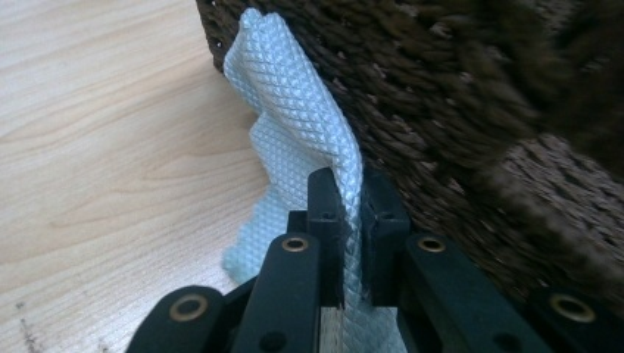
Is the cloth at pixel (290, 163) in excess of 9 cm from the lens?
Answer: Yes.
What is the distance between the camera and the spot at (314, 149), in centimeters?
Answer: 10.4
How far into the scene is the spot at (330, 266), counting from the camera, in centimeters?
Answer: 7.9
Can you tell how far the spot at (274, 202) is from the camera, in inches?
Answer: 5.3
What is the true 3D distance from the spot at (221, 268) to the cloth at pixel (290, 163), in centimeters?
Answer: 5.1
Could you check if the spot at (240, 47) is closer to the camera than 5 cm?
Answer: No.
